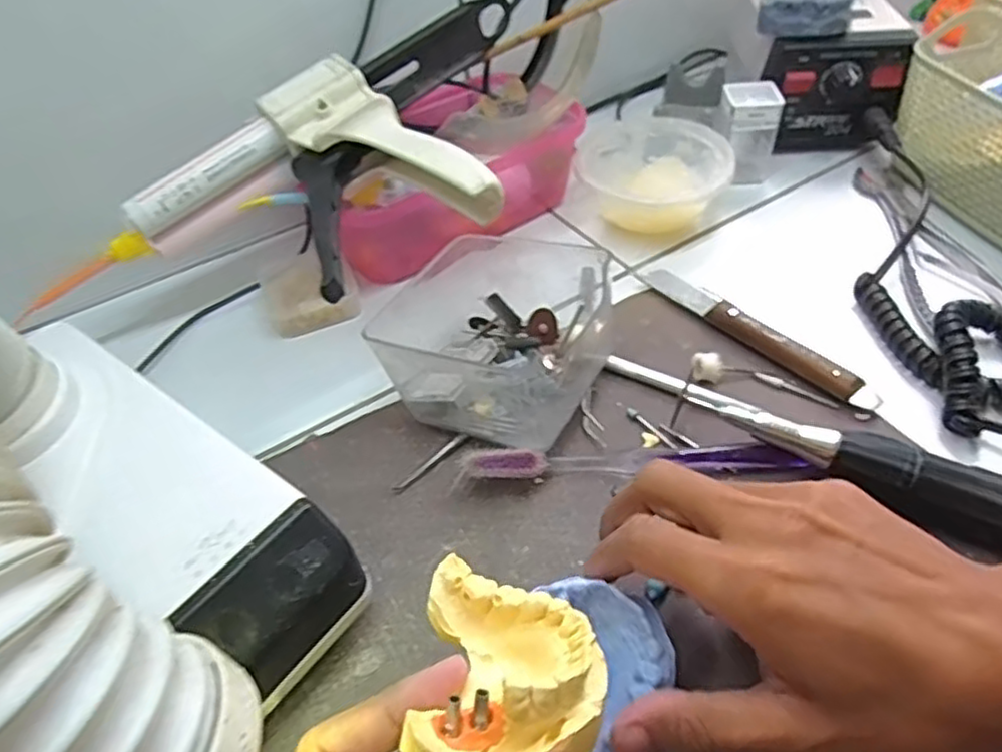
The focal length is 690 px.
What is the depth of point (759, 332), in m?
0.39
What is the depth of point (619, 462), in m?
0.32
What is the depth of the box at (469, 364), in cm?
36.4
